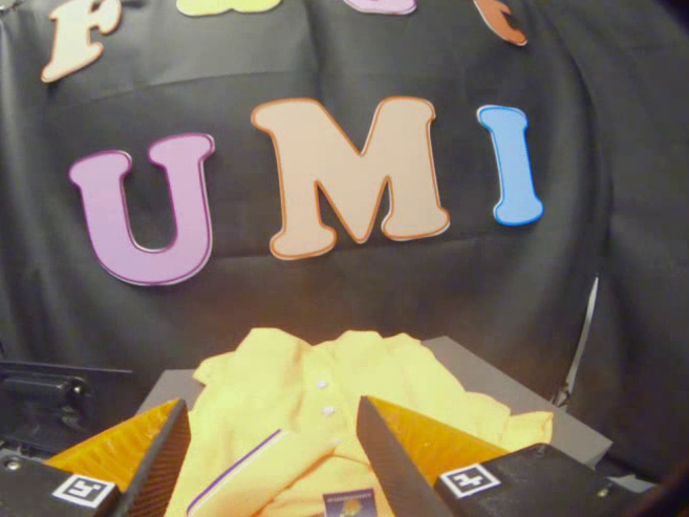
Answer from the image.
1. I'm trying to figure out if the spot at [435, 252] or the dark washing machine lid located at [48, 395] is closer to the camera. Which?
The nearer one is the dark washing machine lid located at [48, 395].
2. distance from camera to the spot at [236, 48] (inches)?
The spot at [236, 48] sits about 20.8 inches away.
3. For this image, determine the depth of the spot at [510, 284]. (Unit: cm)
It's 74.1 centimeters away.
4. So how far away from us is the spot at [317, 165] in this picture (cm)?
Roughly 59.4 centimeters.
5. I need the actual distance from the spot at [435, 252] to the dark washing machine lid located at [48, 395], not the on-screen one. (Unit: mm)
That's roughly 746 millimeters.
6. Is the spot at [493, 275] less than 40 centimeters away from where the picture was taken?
no
